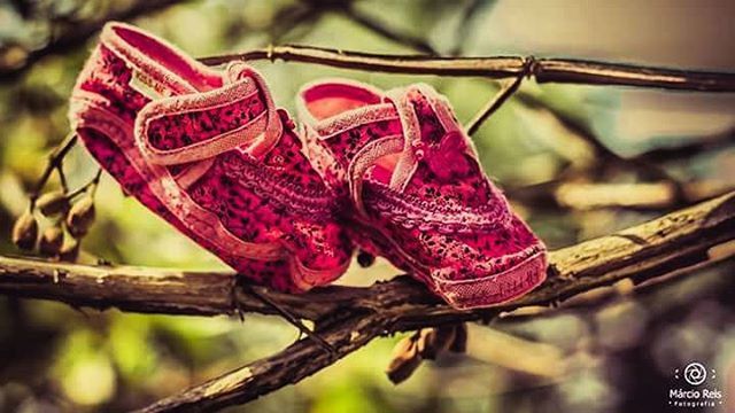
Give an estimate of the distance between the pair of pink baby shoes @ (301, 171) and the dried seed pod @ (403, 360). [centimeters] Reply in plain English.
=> The distance is about 7.9 centimeters.
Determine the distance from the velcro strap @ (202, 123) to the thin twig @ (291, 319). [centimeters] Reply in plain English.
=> Straight line: 7.5 centimeters.
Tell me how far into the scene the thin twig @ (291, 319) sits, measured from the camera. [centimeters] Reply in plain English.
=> Its depth is about 54.2 centimeters.
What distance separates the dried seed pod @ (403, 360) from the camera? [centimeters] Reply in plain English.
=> The camera is 55.9 centimeters from the dried seed pod @ (403, 360).
